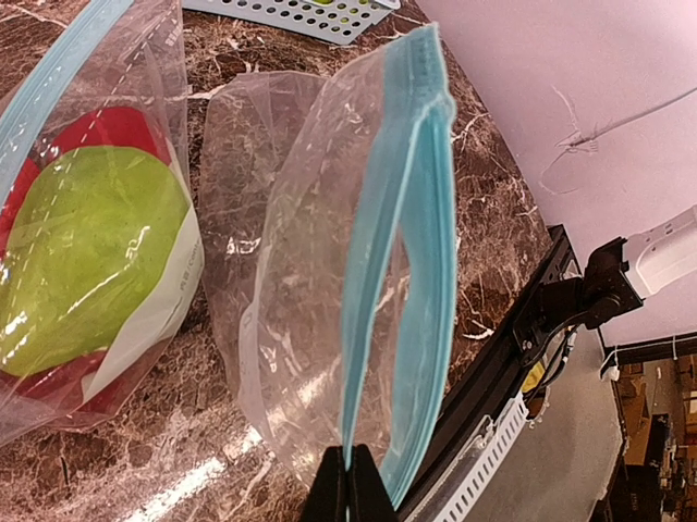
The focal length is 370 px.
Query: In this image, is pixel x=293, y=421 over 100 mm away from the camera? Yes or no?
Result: Yes.
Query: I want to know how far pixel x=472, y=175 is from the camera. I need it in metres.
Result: I'd estimate 0.442 m.
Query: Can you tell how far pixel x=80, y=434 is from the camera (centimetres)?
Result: 16.2 cm from the camera.
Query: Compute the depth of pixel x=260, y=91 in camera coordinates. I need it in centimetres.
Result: It's about 29.0 cm away.
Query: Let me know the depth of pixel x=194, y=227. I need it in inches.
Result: 4.6 in, roughly.
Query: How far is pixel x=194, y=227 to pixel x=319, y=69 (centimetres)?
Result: Roughly 28.6 cm in a straight line.
